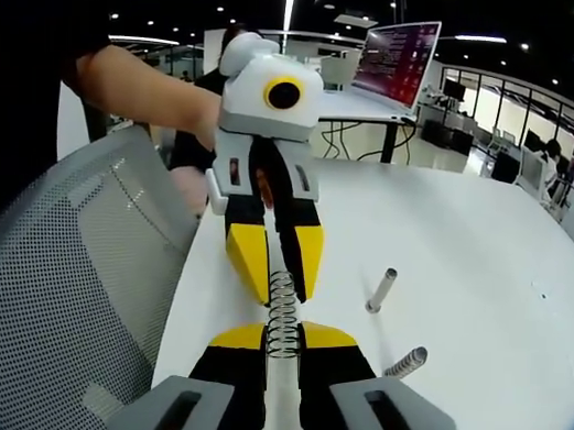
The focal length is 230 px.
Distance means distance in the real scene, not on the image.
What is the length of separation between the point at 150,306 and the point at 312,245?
0.621 feet

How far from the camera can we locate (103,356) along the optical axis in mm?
127

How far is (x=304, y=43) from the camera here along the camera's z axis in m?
4.578

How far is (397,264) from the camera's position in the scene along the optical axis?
28.3cm

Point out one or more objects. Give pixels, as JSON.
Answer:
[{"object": "grey mesh chair", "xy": [57, 283]}]

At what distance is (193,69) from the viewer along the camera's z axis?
4.512 meters

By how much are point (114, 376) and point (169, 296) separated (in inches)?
4.81

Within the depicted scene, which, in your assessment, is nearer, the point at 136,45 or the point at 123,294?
the point at 123,294

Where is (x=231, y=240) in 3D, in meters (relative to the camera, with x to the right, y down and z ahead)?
(-0.033, 0.015, 0.138)

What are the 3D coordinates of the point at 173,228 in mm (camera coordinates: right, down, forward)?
(-151, 17, 286)

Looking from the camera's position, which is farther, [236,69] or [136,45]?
[136,45]

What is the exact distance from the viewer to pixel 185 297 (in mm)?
225

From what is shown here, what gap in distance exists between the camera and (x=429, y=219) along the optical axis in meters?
0.377

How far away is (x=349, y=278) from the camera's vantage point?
0.262 m

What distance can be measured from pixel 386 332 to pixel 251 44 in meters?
0.287

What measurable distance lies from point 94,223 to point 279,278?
18.9cm

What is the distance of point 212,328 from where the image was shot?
0.652 ft

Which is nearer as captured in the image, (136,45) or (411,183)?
(411,183)
